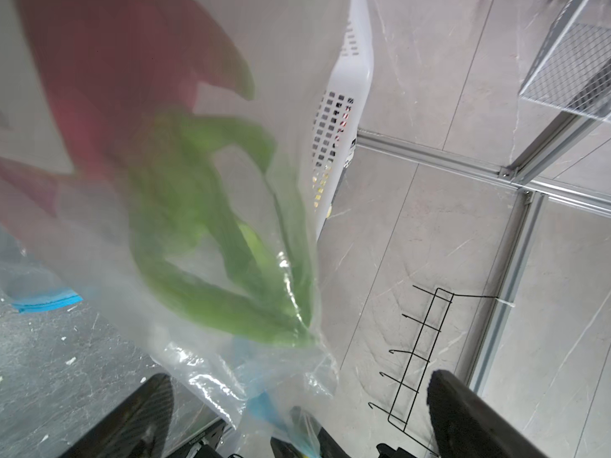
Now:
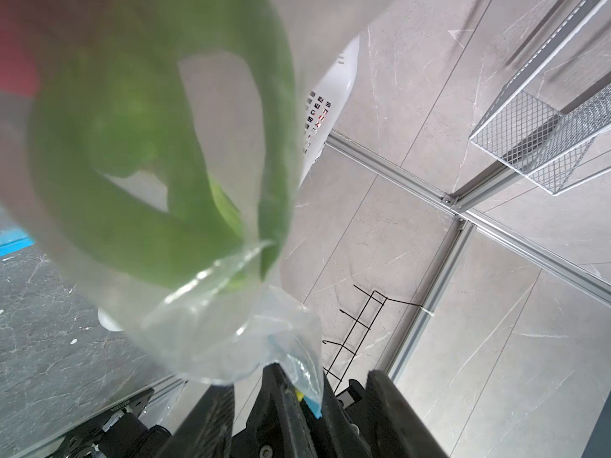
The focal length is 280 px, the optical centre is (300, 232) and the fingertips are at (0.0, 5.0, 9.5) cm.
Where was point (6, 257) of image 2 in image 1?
[70, 307]
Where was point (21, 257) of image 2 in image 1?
[83, 306]
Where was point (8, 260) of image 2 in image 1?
[72, 310]
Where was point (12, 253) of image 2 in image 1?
[75, 303]
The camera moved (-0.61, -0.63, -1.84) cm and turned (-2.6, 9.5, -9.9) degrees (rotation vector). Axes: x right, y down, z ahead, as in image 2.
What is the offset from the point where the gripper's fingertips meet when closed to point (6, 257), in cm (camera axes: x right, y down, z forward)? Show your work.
Match in image 1: (70, 307)
Lens distortion: small
Corrected for the turn = (70, 307) rotated by (2.6, -9.5, 9.9) degrees = (-29, 254)
Parallax in x = -29 - 6 = -35 px
Pixels from centre = -29 - 300 = -329 px
Depth = (focal length × move right - pixels from centre × move ahead) / parallax = (280 × (-0.61) - (-329) × (-1.84)) / (-35) = (-170.8 - 605.36) / (-35) = -776.16 / (-35) = 22.2 cm
Right of the camera = (x - centre x) × depth / focal length = (6 - 300) × 22.2 / 280 = -23.3 cm
Down from the camera = (y - centre y) × depth / focal length = (257 - 232) × 22.2 / 280 = 2.0 cm
From the fingertips = (right, down, depth) - fingertips = (-23.3, 2.0, 22.2) - (0.0, 5.0, 9.5) = (-23.3, -3.0, 12.7) cm
Between the fingers? no
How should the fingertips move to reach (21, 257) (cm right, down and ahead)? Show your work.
Match in image 1: (83, 306)
Lens distortion: small
Corrected for the turn = (83, 306) rotated by (2.6, -9.5, 9.9) degrees = (-11, 255)
Parallax in x = -11 - 21 = -32 px
Pixels from centre = -11 - 300 = -311 px
Depth = (focal length × move right - pixels from centre × move ahead) / parallax = (280 × (-0.61) - (-311) × (-1.84)) / (-32) = (-170.8 - 572.24) / (-32) = -743.04 / (-32) = 23.2 cm
Right of the camera = (x - centre x) × depth / focal length = (21 - 300) × 23.2 / 280 = -23.1 cm
Down from the camera = (y - centre y) × depth / focal length = (257 - 232) × 23.2 / 280 = 2.1 cm
From the fingertips = (right, down, depth) - fingertips = (-23.1, 2.1, 23.2) - (0.0, 5.0, 9.5) = (-23.1, -2.9, 13.7) cm
Between the fingers? no
